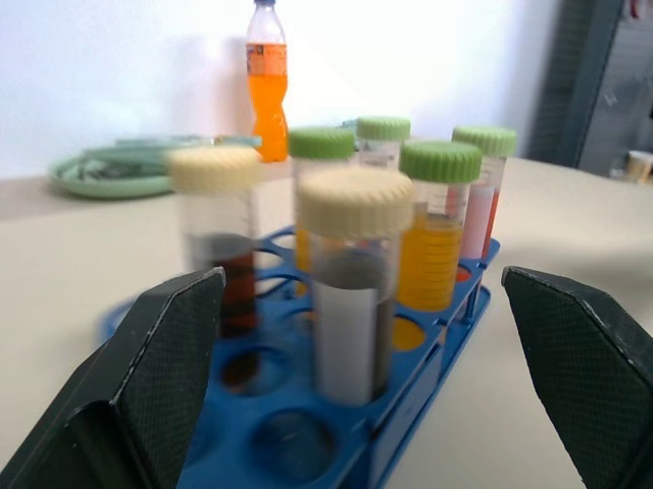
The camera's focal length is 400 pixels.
**Question:** Guess how far the blue rack at (408, 397) is from the lens.
a) 0.320 m b) 0.152 m
**Answer:** b

**Question:** Tell me the distance between the camera and pixel (187, 289).
a) 0.080 m b) 0.054 m
**Answer:** a

**Question:** Camera distance of pixel (279, 67)?
a) 2.759 m b) 1.312 m c) 0.297 m d) 0.624 m
**Answer:** d

**Question:** So how far away from us is pixel (595, 446) in this picture?
a) 0.069 m b) 0.102 m
**Answer:** a

**Question:** How far from the camera would you say pixel (211, 241) is?
a) 0.050 m b) 0.107 m c) 0.073 m d) 0.158 m
**Answer:** d

**Question:** what is distance of pixel (377, 309) to the camera
a) 0.065 m b) 0.129 m c) 0.033 m d) 0.017 m
**Answer:** b

**Question:** Work out how far pixel (187, 289) is from the blue rack at (408, 397).
a) 0.190 m b) 0.058 m c) 0.343 m d) 0.105 m
**Answer:** d

